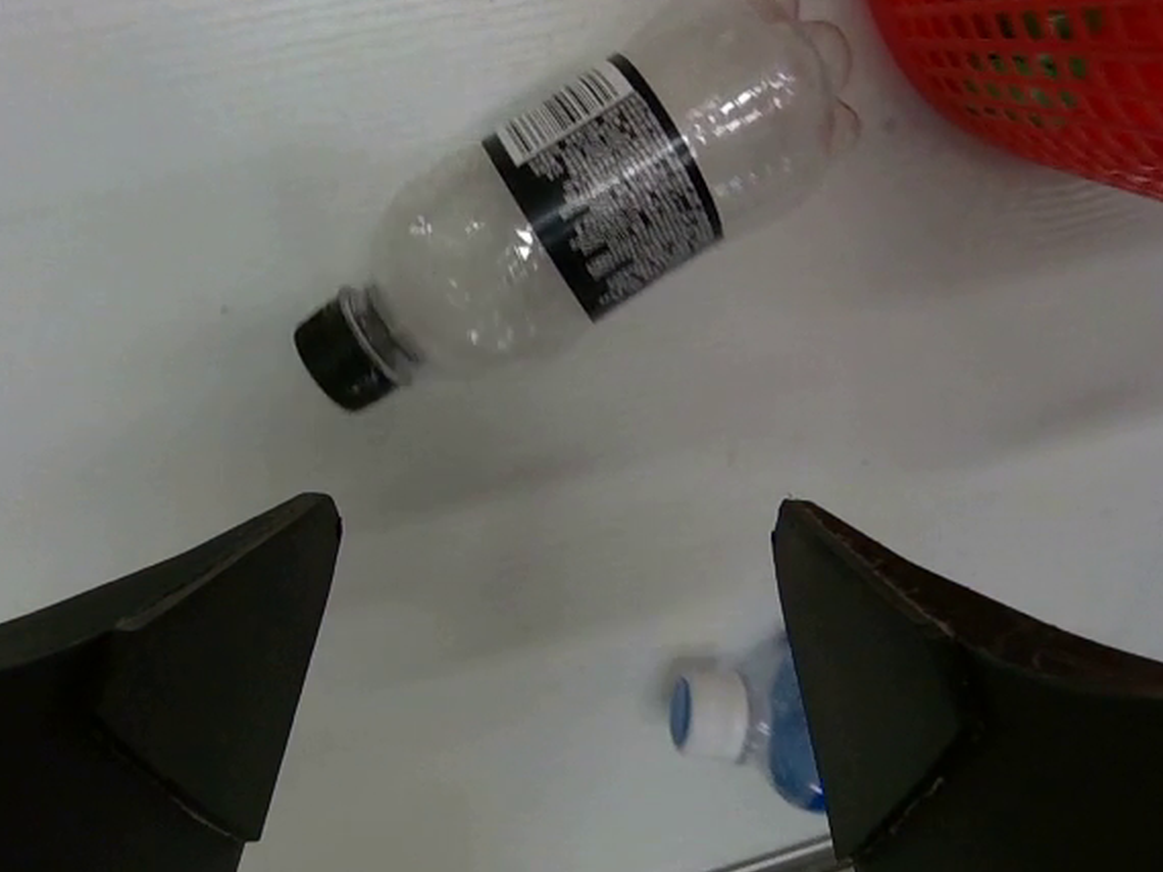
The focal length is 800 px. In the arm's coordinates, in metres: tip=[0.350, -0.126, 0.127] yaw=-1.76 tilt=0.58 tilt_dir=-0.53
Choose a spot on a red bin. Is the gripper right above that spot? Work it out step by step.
Red bin: at (1088, 50)
Where the gripper would land: (489, 363)
Gap right in the image ≈ 0.118 m
Gap up in the image ≈ 0.085 m
Image right, in the arm's axes = (cos(yaw), sin(yaw)) = (cos(-1.76), sin(-1.76)) = (-0.188, -0.982)
Image up, in the arm's axes = (-sin(yaw), cos(yaw)) = (0.982, -0.188)
Move = gap right · image right + gap up · image up = 0.118 · (-0.188, -0.982) + 0.085 · (0.982, -0.188) = (0.061, -0.132) m
New position = tip + move = (0.350, -0.126) + (0.061, -0.132) = (0.411, -0.258) m
Length of the move = √(0.061² + (-0.132)²) = 0.145 m
Lined up (within 0.02 m)? 0.145 ≥ 0.02, so no
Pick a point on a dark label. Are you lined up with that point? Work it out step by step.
Dark label: at (598, 168)
Where the gripper would land: (489, 363)
Gap right in the image ≈ 0.022 m
Gap up in the image ≈ 0.061 m
Image right, in the arm's axes = (cos(yaw), sin(yaw)) = (cos(-1.76), sin(-1.76)) = (-0.188, -0.982)
Image up, in the arm's axes = (-sin(yaw), cos(yaw)) = (0.982, -0.188)
Move = gap right · image right + gap up · image up = 0.022 · (-0.188, -0.982) + 0.061 · (0.982, -0.188) = (0.056, -0.033) m
New position = tip + move = (0.350, -0.126) + (0.056, -0.033) = (0.406, -0.159) m
Length of the move = √(0.056² + (-0.033)²) = 0.065 m
Lined up (within 0.02 m)? 0.065 ≥ 0.02, so no
